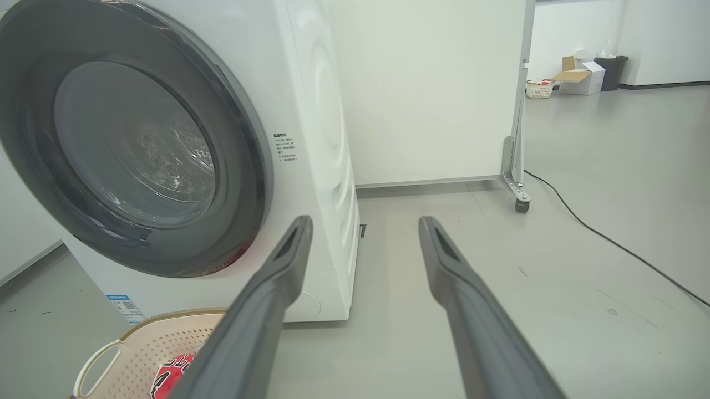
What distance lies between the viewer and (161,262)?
1.702 feet

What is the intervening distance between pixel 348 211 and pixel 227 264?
368 mm

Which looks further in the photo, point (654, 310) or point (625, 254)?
point (625, 254)

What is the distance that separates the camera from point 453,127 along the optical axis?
1042 millimetres

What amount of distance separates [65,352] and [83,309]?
0.19 m

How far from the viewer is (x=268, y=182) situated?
1.492 feet

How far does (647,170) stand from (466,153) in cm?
83.3

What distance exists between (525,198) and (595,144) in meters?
0.91

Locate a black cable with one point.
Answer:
(625, 251)

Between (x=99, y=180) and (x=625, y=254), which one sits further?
(x=625, y=254)

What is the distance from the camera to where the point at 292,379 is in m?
0.59

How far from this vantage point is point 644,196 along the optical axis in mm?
956

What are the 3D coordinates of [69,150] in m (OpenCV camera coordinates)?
(-0.487, -0.122, 0.444)

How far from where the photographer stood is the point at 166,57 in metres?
0.34

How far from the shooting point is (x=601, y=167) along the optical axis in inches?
47.72

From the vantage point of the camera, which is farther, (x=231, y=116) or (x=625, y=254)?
(x=625, y=254)

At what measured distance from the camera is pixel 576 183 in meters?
1.12

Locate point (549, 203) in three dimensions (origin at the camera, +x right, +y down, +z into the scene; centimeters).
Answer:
(75.4, -6.7, 102.4)
